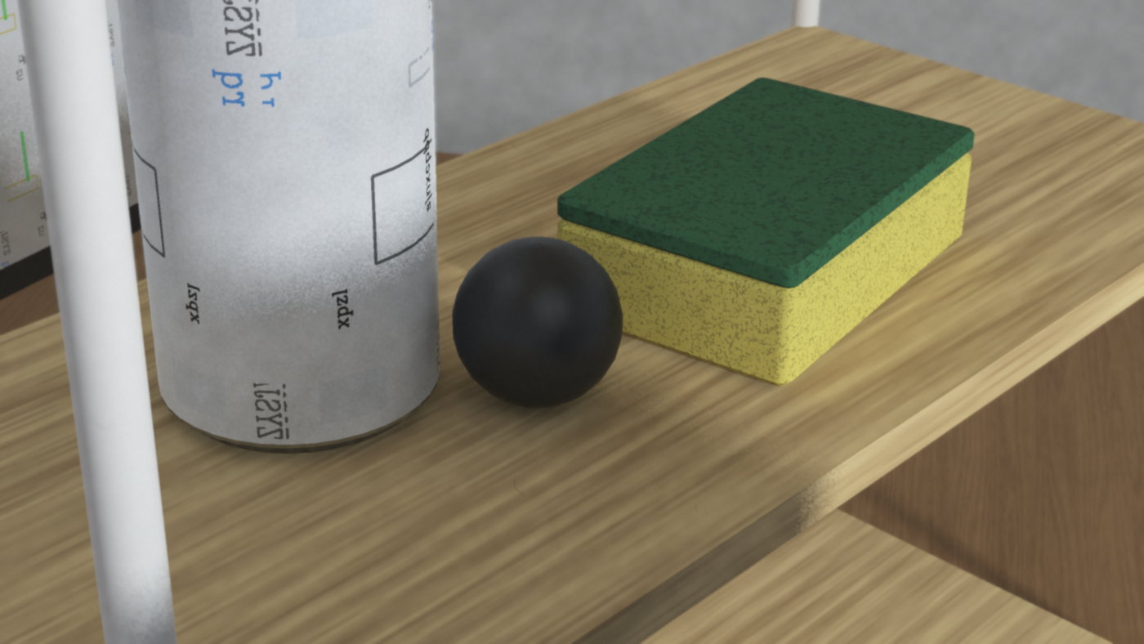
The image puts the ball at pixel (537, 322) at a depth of 403 mm.
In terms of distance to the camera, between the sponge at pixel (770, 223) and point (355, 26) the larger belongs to the sponge at pixel (770, 223).
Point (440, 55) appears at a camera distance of 2634 mm.
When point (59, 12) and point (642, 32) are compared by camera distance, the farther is point (642, 32).
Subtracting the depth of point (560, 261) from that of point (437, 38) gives 2212 mm.
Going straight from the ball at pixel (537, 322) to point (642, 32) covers 2272 mm.
